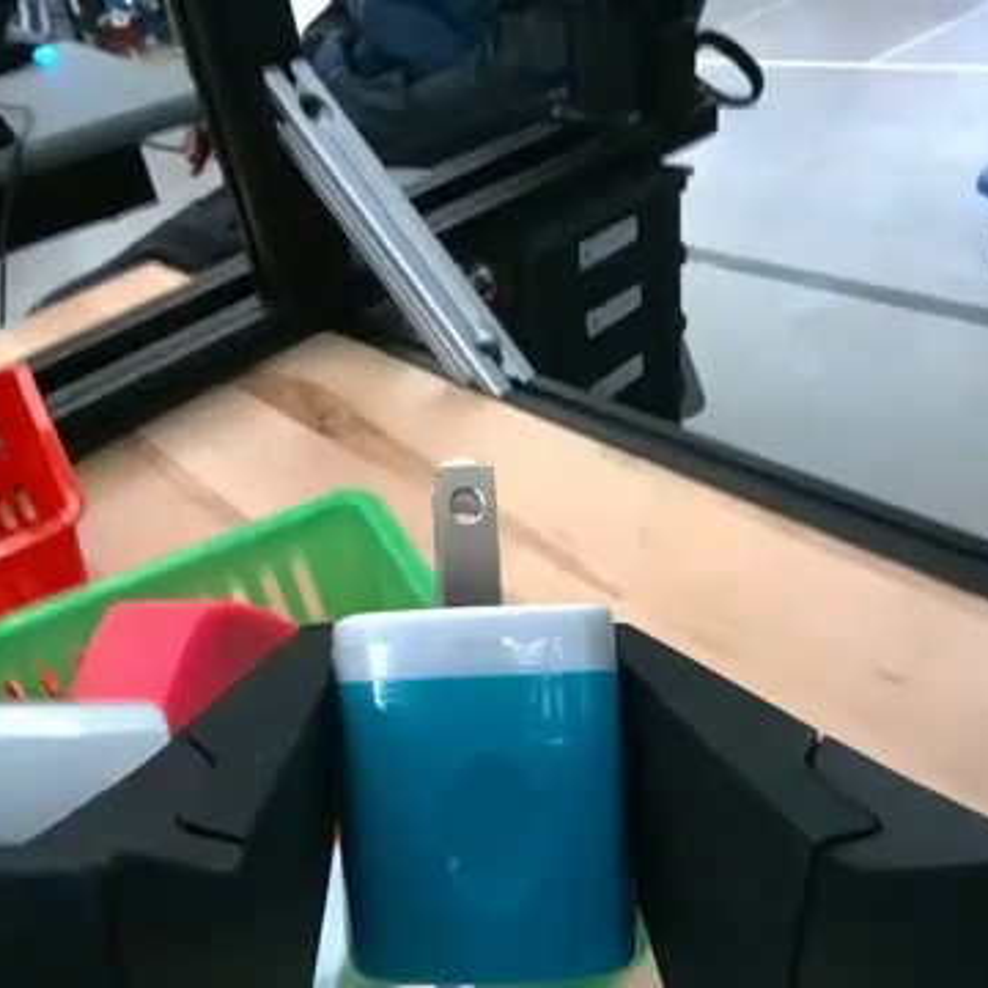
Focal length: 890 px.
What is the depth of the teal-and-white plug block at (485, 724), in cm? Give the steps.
Actual size ~ 2.7 cm
Edge pixels: (342, 734), (615, 715)
Size in pixels = sqrt((615 - 342)**2 + (734 - 715)**2) = 274 px
Depth = focal length * actual size / size in pixels = 890 * 2.7 / 274 = 8.8 cm
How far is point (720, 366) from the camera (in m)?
1.52
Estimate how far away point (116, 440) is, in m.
0.34
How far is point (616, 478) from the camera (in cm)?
26.1
